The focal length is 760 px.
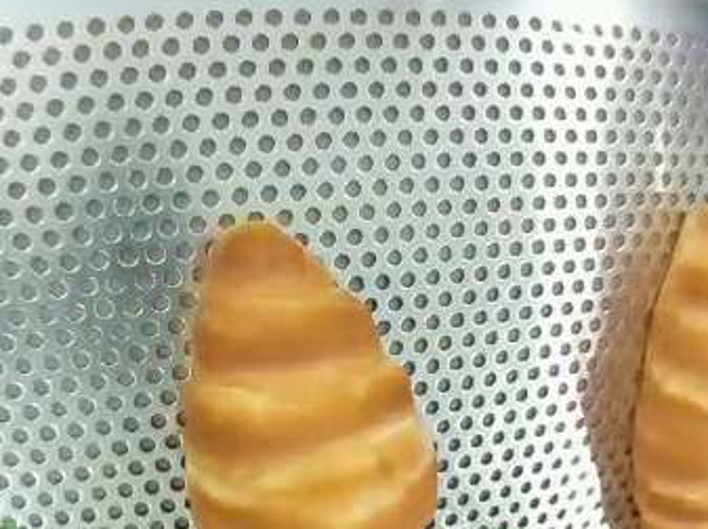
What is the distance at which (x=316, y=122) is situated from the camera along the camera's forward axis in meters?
0.209

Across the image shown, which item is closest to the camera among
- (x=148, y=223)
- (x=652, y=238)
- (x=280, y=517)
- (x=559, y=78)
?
(x=280, y=517)

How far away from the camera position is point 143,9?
0.190 m

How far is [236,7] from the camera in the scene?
197 millimetres

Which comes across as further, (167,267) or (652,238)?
(652,238)

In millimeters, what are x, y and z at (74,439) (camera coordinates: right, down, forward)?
(-79, 50, 202)

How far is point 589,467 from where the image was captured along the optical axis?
26.0 centimetres

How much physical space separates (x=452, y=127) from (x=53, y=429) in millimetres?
145

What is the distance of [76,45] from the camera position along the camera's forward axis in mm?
186

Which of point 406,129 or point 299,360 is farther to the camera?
point 406,129

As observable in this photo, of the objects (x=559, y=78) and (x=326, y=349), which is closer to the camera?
(x=326, y=349)

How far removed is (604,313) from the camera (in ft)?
0.817

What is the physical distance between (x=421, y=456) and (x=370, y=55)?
0.111m

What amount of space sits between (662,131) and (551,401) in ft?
0.328

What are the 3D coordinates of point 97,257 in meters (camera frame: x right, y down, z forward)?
(-0.069, -0.003, 0.198)

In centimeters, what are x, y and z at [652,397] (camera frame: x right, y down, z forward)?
(10.1, 4.2, 24.0)

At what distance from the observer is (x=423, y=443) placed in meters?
0.198

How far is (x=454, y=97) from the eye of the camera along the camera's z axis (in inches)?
8.66

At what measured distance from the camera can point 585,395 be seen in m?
0.253

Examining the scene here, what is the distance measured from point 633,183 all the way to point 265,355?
14.1cm

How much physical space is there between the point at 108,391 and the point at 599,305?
0.162 metres

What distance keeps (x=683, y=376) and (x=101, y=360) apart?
0.590 ft

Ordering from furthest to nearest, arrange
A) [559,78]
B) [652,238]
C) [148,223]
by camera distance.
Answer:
[652,238], [559,78], [148,223]
